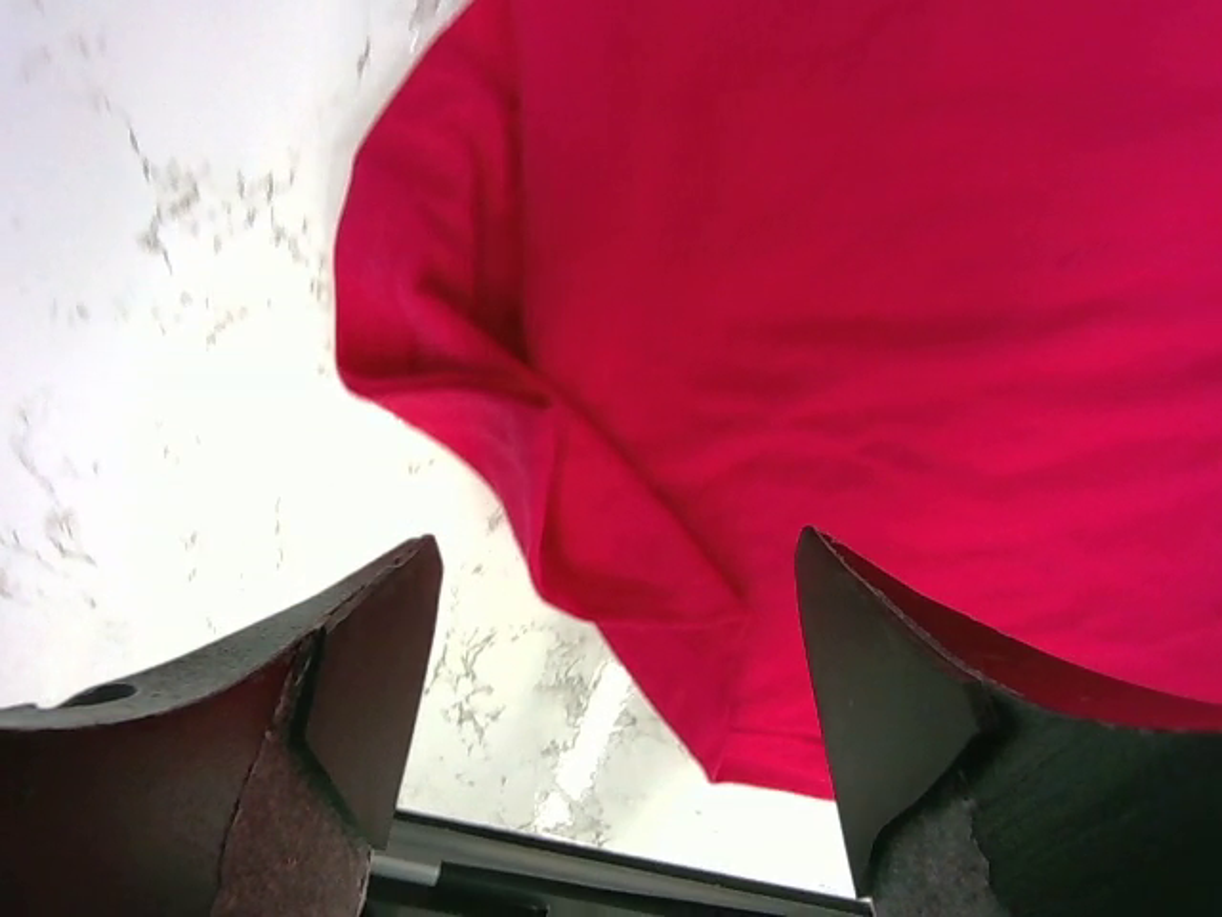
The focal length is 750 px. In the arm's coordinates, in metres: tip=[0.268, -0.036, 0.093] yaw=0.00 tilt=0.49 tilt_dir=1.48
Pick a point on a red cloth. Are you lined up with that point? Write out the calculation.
Red cloth: pixel (732, 276)
Spot straight below the gripper: (603, 419)
Gap right in the picture: about 0.037 m
Gap up in the picture: about 0.042 m
Picture right, in the arm's axes = (cos(yaw), sin(yaw)) = (cos(0.00), sin(0.00)) = (1.000, 0.000)
Picture up, in the arm's axes = (-sin(yaw), cos(yaw)) = (0.000, 1.000)
Move = gap right * picture right + gap up * picture up = 0.037 * (1.000, 0.000) + 0.042 * (0.000, 1.000) = (0.037, 0.042) m
Target = tip + move = (0.268, -0.036) + (0.037, 0.042) = (0.305, 0.006) m
Length of the move = sqrt(0.037^2 + 0.042^2) = 0.056 m
Lined up (within 0.02 m)? 0.056 >= 0.02, so no
